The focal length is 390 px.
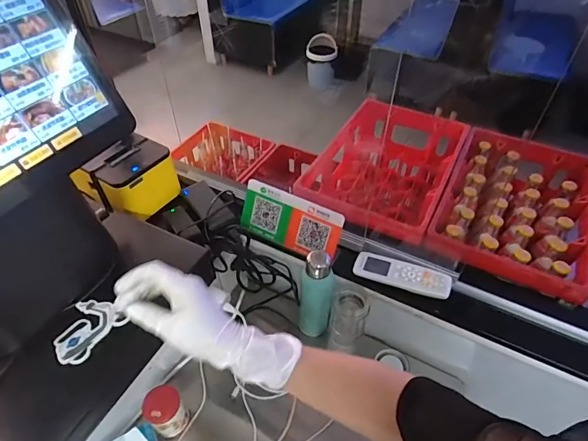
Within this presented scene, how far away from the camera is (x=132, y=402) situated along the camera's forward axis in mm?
646

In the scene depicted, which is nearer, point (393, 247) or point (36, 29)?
point (36, 29)

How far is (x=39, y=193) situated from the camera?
17.16 inches

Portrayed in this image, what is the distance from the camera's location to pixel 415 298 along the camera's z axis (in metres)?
0.647

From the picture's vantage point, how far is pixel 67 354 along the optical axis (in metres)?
0.484

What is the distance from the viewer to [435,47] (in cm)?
222.6

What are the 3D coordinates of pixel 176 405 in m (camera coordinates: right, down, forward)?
(-0.190, 0.299, 0.622)

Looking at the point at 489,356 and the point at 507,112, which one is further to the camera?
the point at 507,112

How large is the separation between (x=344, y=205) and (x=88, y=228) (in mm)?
451

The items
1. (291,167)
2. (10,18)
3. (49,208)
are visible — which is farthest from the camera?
(291,167)

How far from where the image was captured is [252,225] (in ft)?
2.481

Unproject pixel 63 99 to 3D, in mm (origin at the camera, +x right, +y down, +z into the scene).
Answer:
(-264, -139, 441)

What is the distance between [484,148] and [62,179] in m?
0.882

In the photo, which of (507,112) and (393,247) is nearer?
(393,247)

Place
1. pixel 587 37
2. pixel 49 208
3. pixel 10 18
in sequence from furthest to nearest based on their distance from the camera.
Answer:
pixel 587 37 → pixel 49 208 → pixel 10 18

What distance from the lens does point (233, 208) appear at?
0.783 m

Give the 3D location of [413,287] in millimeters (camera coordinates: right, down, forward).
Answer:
(198, 111, 640)

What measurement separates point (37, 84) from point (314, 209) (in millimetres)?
432

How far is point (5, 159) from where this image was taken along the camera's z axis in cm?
39.4

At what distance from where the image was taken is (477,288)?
2.154ft

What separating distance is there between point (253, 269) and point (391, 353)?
0.308 meters

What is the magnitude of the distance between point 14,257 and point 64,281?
0.083m

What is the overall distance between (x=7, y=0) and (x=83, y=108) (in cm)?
12.0
